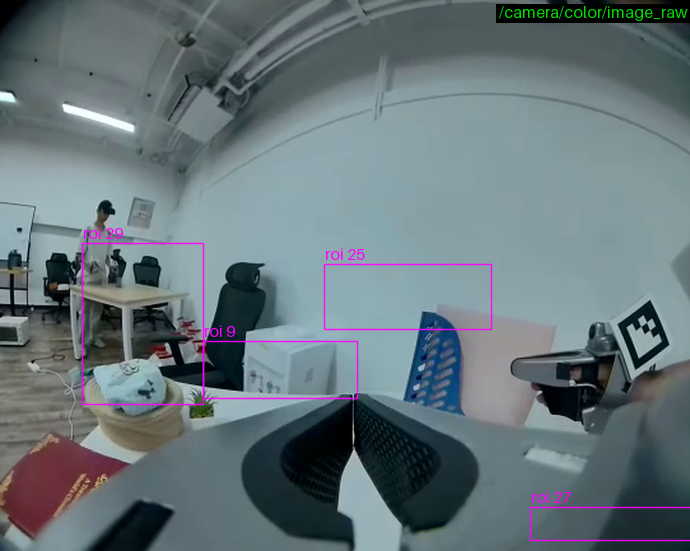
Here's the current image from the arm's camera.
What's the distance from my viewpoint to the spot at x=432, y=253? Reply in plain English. I'd estimate 72.0 centimetres.
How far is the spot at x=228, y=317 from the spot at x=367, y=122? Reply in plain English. They're about 140.7 centimetres apart.
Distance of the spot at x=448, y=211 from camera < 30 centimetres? no
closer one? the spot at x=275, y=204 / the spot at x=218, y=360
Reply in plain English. It's the spot at x=218, y=360.
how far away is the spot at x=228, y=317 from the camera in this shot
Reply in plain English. That's 106.9 centimetres.
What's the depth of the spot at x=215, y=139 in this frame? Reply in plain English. Estimated at 242.0 centimetres.
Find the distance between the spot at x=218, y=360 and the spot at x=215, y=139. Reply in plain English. Straight line: 325.3 centimetres.
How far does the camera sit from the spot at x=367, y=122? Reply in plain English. It's 97.1 centimetres away.
